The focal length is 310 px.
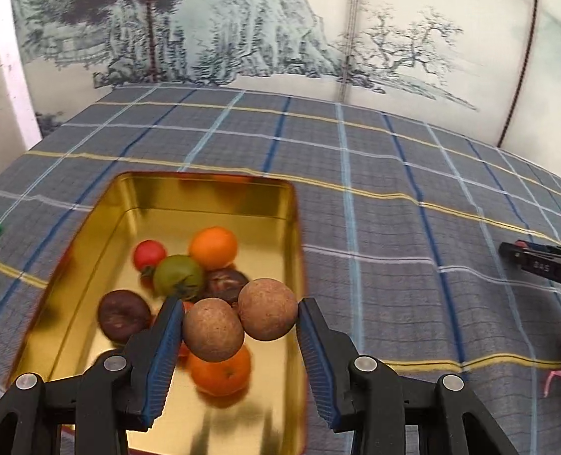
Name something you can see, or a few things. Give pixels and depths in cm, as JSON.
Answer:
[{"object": "gold tin", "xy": [198, 197], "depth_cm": 29.6}, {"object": "small red fruit", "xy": [148, 253], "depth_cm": 22.9}]

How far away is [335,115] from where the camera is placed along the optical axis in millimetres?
561

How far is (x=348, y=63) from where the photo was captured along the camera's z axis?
0.67 meters

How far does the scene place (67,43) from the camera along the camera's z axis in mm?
593

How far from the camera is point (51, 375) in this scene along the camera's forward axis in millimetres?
158

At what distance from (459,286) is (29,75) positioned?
1176 millimetres

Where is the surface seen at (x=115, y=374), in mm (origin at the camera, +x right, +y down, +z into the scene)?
(-40, 37, 62)

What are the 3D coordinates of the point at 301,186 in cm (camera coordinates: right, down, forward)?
(2.5, -4.9, 36.7)

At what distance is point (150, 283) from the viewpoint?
24.1 cm

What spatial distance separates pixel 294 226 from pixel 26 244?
28.3cm

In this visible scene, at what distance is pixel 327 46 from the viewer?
64.7cm

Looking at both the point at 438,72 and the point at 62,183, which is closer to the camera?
the point at 62,183

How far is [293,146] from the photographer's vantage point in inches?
17.43

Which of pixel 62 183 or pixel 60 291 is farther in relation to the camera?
pixel 62 183

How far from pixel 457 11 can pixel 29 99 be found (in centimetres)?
129.6

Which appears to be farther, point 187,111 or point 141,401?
point 187,111

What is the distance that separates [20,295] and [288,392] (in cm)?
24.9

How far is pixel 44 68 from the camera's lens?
24.98 inches
